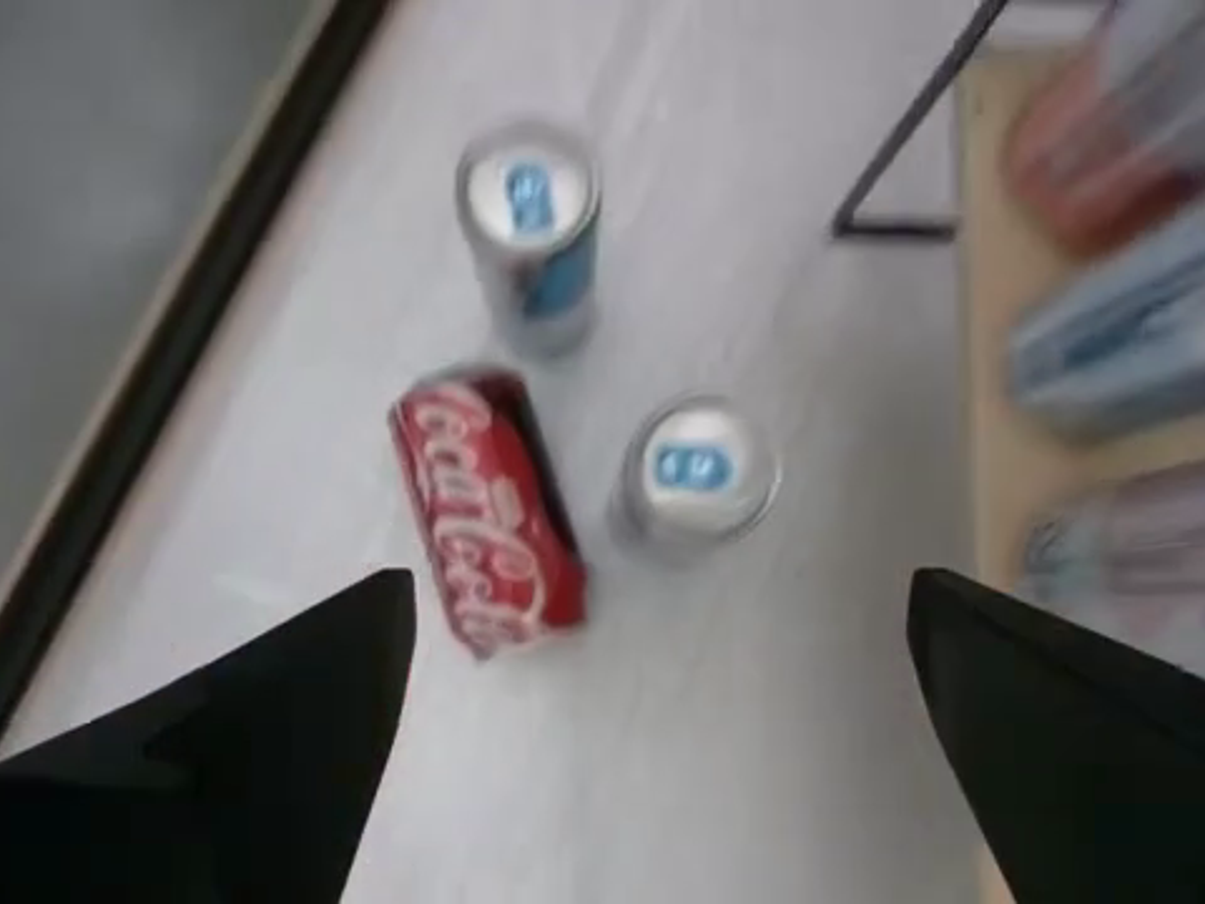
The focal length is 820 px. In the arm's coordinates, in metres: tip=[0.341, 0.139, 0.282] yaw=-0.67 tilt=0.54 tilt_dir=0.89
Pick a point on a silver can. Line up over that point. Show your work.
Silver can: at (525, 174)
Going straight down, the gripper lands at: (598, 611)
Error right in the picture ≈ -0.027 m
Error up in the picture ≈ 0.151 m
Picture right, in the arm's axes = (cos(yaw), sin(yaw)) = (cos(-0.67), sin(-0.67)) = (0.784, -0.621)
Picture up, in the arm's axes = (-sin(yaw), cos(yaw)) = (0.621, 0.784)
Move = error right * picture right + error up * picture up = -0.027 * (0.784, -0.621) + 0.151 * (0.621, 0.784) = (0.073, 0.135) m
Goal = tip + move = (0.341, 0.139) + (0.073, 0.135) = (0.414, 0.274) m
Length of the move = sqrt(0.073^2 + 0.135^2) = 0.153 m
Lined up before the move (within 0.02 m)? 0.153 >= 0.02, so no
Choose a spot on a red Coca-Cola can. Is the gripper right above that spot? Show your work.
Red Coca-Cola can: at (468, 443)
Going straight down, the gripper lands at: (598, 611)
Error right in the picture ≈ -0.055 m
Error up in the picture ≈ 0.069 m
Picture right, in the arm's axes = (cos(yaw), sin(yaw)) = (cos(-0.67), sin(-0.67)) = (0.784, -0.621)
Picture up, in the arm's axes = (-sin(yaw), cos(yaw)) = (0.621, 0.784)
Move = error right * picture right + error up * picture up = -0.055 * (0.784, -0.621) + 0.069 * (0.621, 0.784) = (0.000, 0.088) m
Goal = tip + move = (0.341, 0.139) + (0.000, 0.088) = (0.341, 0.227) m
Length of the move = sqrt(0.000^2 + 0.088^2) = 0.088 m
Lined up (within 0.02 m)? 0.088 >= 0.02, so no
